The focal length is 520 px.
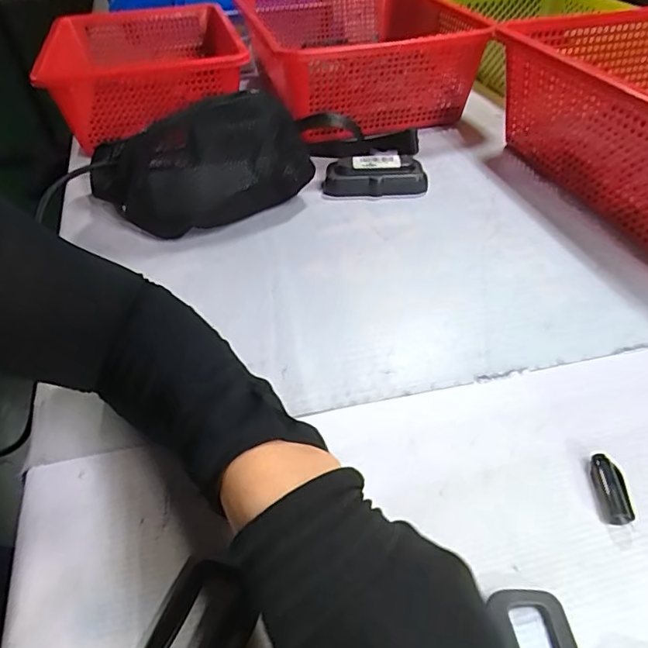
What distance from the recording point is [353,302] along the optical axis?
423 mm

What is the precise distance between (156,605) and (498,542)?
0.176 meters

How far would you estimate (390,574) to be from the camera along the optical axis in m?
0.169

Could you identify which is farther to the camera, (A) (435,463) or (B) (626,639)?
(A) (435,463)

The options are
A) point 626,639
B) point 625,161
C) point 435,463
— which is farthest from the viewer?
point 625,161

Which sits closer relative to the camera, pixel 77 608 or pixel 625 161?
pixel 77 608

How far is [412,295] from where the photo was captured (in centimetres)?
43.2

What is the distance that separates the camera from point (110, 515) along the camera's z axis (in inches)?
11.50

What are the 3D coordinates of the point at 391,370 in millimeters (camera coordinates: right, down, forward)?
(48, 33, 364)

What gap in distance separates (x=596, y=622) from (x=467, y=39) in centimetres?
63.1

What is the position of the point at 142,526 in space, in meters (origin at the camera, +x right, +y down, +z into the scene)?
(-0.100, 0.112, 0.287)

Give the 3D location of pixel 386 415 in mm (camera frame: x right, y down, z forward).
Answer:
(40, 59, 334)

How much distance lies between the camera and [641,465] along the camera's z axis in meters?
0.306

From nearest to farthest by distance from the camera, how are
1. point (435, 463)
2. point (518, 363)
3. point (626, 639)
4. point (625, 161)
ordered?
1. point (626, 639)
2. point (435, 463)
3. point (518, 363)
4. point (625, 161)

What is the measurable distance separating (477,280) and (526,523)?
8.50 inches

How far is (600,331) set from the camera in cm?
39.0

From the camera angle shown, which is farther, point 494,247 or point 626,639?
point 494,247

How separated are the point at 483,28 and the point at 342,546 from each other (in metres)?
0.627

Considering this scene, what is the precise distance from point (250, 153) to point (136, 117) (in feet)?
0.689

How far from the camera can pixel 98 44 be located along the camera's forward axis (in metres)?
0.823

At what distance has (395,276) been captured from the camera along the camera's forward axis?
0.452 m

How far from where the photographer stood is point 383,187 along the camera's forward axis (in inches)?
21.66

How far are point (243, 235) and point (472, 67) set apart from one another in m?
0.435
